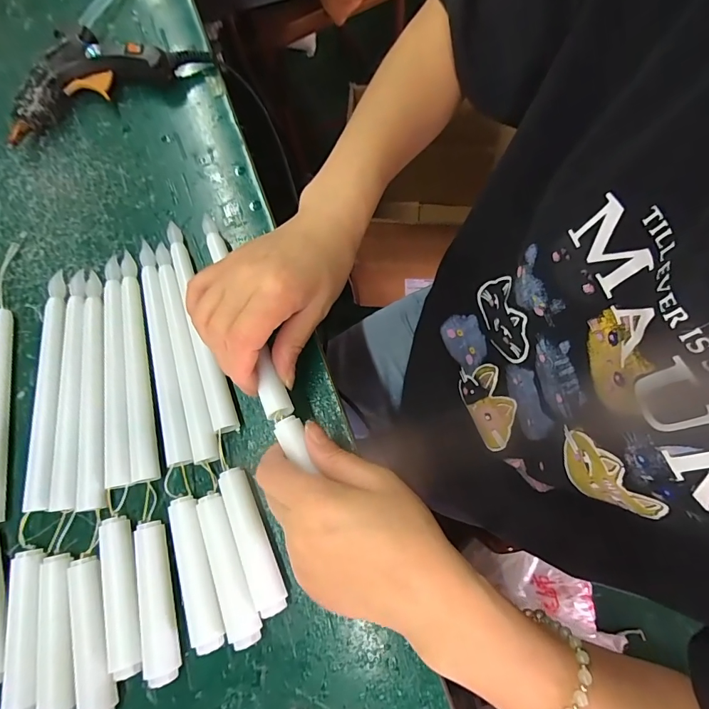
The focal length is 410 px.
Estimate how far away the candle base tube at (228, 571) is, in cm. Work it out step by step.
Edge pixels: (203, 496), (248, 646)
Real size ≈ 9.6 cm
Size in the image = √((248 − 203)² + (646 − 496)²) = 157 px
Depth = focal length × real size ÷ size in the image = 410 × 9.6 ÷ 157 = 25.1 cm
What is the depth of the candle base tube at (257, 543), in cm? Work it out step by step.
Edge pixels: (228, 469), (276, 614)
Real size ≈ 9.6 cm
Size in the image = √((276 − 228)² + (614 − 469)²) = 153 px
Depth = focal length × real size ÷ size in the image = 410 × 9.6 ÷ 153 = 25.7 cm
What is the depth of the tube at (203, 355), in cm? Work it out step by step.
Edge pixels: (175, 225), (227, 432)
Real size ≈ 15.2 cm
Size in the image = √((227 − 175)² + (432 − 225)²) = 213 px
Depth = focal length × real size ÷ size in the image = 410 × 15.2 ÷ 213 = 29.3 cm
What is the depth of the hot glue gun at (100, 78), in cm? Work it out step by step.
Edge pixels: (9, 139), (215, 56)
Real size ≈ 18.5 cm
Size in the image = √((215 − 9)² + (139 − 56)²) = 222 px
Depth = focal length × real size ÷ size in the image = 410 × 18.5 ÷ 222 = 34.2 cm
